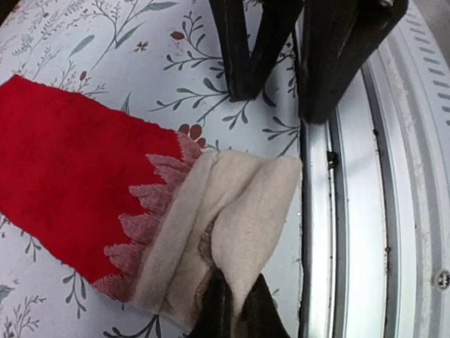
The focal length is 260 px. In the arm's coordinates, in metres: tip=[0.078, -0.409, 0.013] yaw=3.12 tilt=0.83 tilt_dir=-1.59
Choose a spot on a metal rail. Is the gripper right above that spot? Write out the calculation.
Metal rail: at (354, 202)
Where the gripper would land: (239, 283)
Offset right in the image ≈ 0.055 m
Offset up in the image ≈ 0.034 m
Image right, in the arm's axes = (cos(yaw), sin(yaw)) = (cos(3.12), sin(3.12)) = (-1.000, 0.022)
Image up, in the arm's axes = (-sin(yaw), cos(yaw)) = (-0.022, -1.000)
Move = offset right × image right + offset up × image up = 0.055 × (-1.000, 0.022) + 0.034 × (-0.022, -1.000) = (-0.056, -0.033) m
Goal = tip + move = (0.078, -0.409) + (-0.056, -0.033) = (0.022, -0.442) m
Distance to move = √((-0.056)² + (-0.033)²) = 0.065 m
Lined up (within 0.02 m)? 0.065 ≥ 0.02, so no
